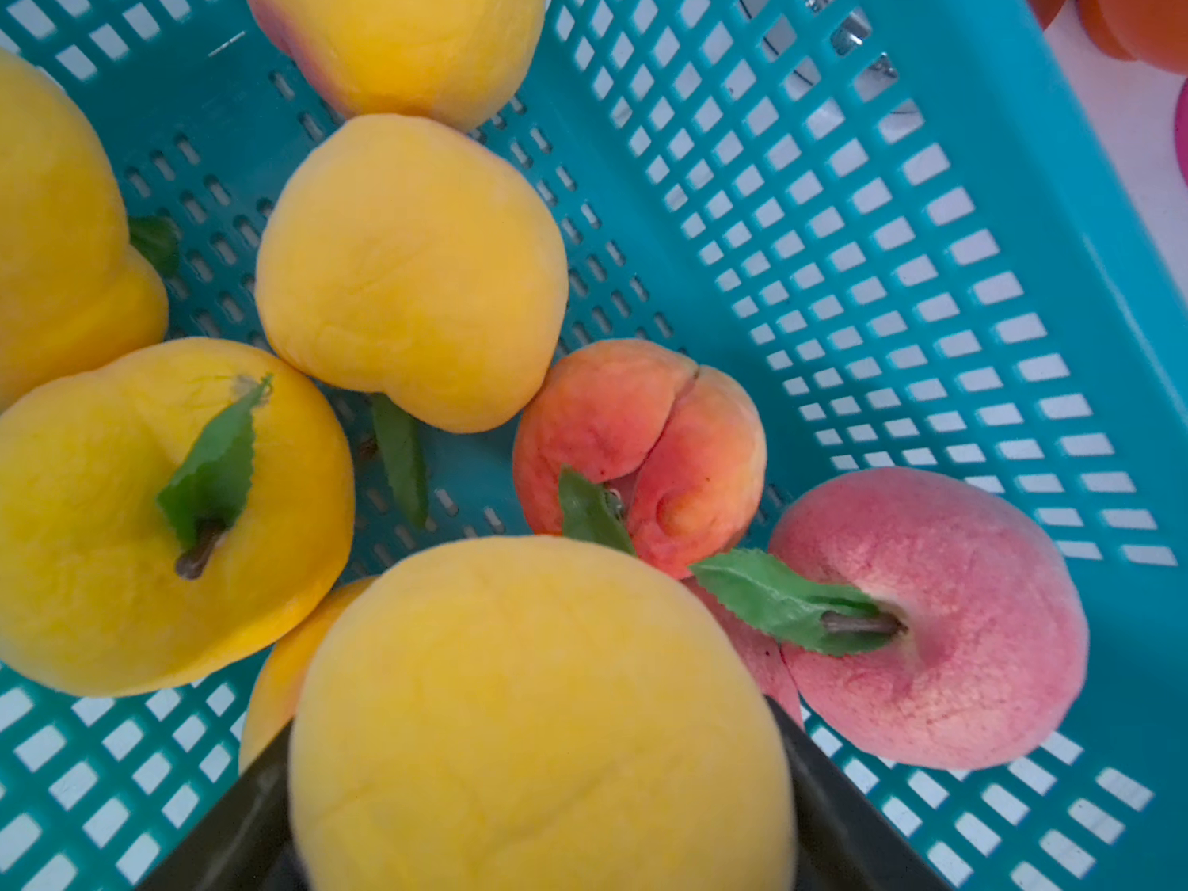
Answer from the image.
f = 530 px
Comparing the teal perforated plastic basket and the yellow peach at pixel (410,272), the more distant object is the teal perforated plastic basket.
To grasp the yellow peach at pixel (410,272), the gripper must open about 7 cm.
